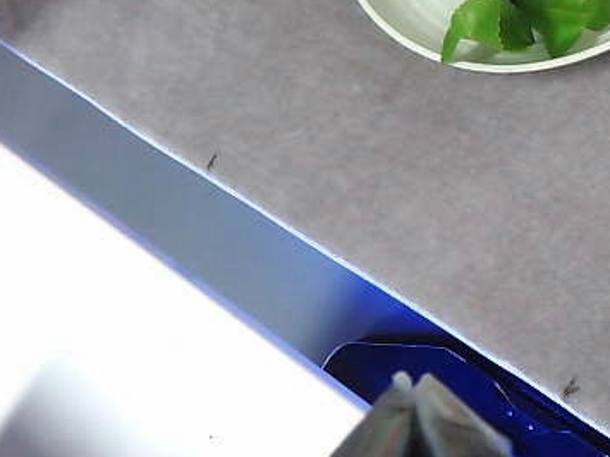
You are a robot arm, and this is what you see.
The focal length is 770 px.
[request] From where the camera sits, does pixel (14, 356) lie nearer than pixel (543, 346)? Format: JSON
[reply] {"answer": false}
[request] Quick check: how far is pixel (428, 270) from pixel (14, 356) (cm)? Format: JSON
[reply] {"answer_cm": 24.6}
[request] I'd like the distance from the camera to pixel (428, 270). Answer in cm. Format: JSON
[reply] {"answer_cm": 35.4}
[request] pixel (359, 322) further from lens than pixel (598, 90)
Format: JSON
[reply] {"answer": true}
[request] Please tell me the depth of pixel (375, 150) as seen from the camera. Answer in cm. Format: JSON
[reply] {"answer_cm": 38.0}
[request] Estimate the distance between the camera and pixel (183, 81). Answer in cm. Format: JSON
[reply] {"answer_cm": 44.2}
